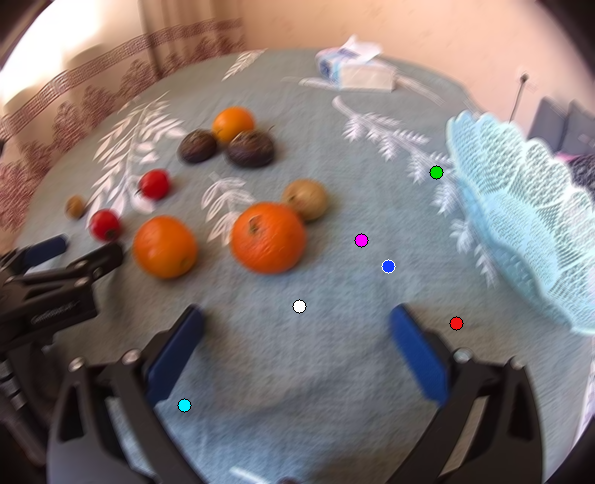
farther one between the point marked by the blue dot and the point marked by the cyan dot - the point marked by the blue dot
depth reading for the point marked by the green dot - 6.7 inches
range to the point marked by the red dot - 3.9 inches
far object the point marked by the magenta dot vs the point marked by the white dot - the point marked by the magenta dot
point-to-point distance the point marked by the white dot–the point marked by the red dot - 3.6 inches
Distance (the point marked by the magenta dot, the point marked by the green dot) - 4.4 inches
